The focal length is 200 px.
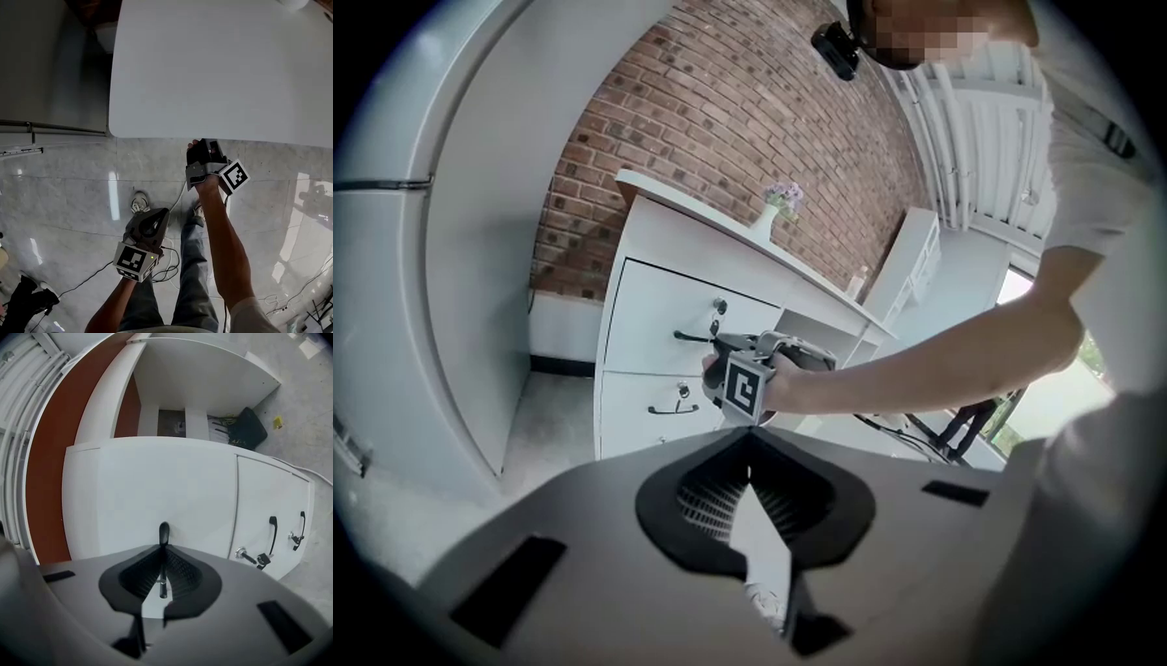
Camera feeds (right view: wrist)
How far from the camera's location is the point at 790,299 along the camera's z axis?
421 mm

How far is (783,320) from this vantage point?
1.066 m

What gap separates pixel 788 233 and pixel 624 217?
752mm

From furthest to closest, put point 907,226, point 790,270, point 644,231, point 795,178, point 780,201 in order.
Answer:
1. point 907,226
2. point 795,178
3. point 780,201
4. point 790,270
5. point 644,231

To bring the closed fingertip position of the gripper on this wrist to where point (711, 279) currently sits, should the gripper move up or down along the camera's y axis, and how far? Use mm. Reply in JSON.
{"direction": "up", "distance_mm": 138}

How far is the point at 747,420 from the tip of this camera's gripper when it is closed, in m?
0.096

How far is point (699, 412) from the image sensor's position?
44.9cm

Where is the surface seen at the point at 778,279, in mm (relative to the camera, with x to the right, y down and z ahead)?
(54, -103, 363)

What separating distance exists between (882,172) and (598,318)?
1935mm

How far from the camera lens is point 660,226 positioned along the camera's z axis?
0.719 ft

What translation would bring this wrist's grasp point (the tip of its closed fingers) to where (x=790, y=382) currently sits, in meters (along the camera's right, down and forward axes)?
(0.035, -0.003, 0.089)

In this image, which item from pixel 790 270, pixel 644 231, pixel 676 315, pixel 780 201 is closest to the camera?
pixel 644 231

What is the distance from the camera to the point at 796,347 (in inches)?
9.62

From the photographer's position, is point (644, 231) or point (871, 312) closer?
point (644, 231)

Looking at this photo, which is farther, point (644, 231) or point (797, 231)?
point (797, 231)

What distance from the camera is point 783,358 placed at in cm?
22.1

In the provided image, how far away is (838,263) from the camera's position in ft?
4.127

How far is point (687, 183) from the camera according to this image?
23.91 inches

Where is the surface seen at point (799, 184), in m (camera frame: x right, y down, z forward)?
(0.242, -0.738, 0.820)

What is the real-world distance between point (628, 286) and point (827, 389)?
0.886 ft

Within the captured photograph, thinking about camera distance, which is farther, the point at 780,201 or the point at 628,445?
the point at 780,201

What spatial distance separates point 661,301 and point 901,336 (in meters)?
2.746

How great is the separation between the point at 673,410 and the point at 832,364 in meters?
0.339

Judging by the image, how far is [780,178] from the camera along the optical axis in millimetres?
764

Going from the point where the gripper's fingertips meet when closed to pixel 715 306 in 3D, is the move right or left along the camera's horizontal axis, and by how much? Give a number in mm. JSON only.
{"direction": "left", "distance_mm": 64}

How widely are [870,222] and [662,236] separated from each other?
158.2cm

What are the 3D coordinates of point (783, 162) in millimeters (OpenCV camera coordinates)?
(153, -782, 723)
